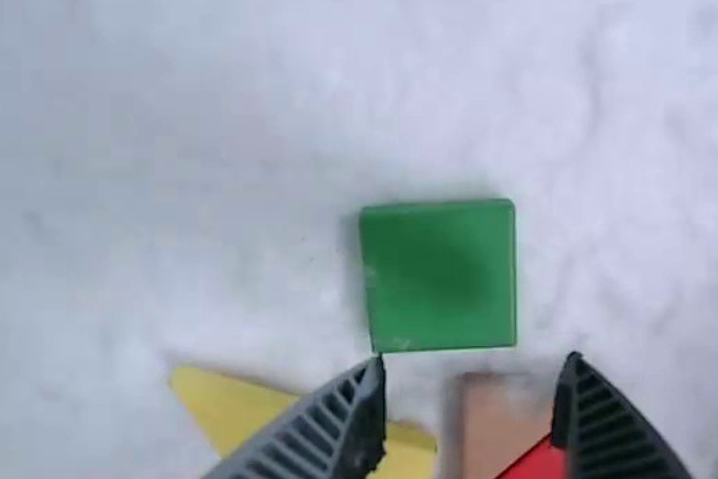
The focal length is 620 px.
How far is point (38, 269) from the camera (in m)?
0.154
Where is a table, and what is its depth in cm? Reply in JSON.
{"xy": [187, 76], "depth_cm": 14.1}
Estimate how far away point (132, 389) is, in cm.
16.4
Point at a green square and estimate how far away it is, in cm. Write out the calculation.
Pixel: (437, 277)
Edges: (364, 279), (516, 272)
Size in the image = √((516 - 364)² + (279 - 272)²) = 152 px
Actual size ≈ 3.6 cm
Depth = focal length × actual size / size in the image = 620 × 3.6 / 152 = 14.7 cm
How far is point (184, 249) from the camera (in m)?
0.153
